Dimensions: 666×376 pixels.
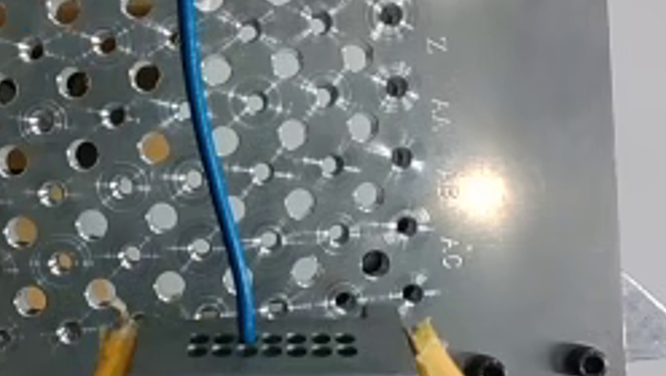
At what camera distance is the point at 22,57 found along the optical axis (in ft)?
0.724

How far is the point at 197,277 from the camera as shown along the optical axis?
0.751 ft

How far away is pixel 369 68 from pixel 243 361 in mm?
136

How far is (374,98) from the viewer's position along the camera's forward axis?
0.234 metres

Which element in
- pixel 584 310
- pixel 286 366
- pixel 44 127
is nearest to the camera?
pixel 286 366

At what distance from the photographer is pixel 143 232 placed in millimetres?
226

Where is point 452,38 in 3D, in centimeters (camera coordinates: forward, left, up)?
(23.7, -3.3, 4.2)

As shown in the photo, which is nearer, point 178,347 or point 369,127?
point 178,347

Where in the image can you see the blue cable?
(205, 127)

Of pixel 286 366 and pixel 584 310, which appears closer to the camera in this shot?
pixel 286 366

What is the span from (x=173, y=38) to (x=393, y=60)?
6.2cm

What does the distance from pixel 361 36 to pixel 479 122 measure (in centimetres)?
4.2

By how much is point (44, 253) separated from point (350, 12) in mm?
110

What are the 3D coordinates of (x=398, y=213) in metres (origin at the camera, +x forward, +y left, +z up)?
(0.236, -0.019, -0.007)

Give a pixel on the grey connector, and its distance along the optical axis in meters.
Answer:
(272, 363), 0.112 meters

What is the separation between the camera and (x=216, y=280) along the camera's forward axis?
0.230m

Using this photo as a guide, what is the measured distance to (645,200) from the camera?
266 millimetres

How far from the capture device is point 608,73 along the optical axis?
0.797ft

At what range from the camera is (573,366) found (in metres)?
0.242
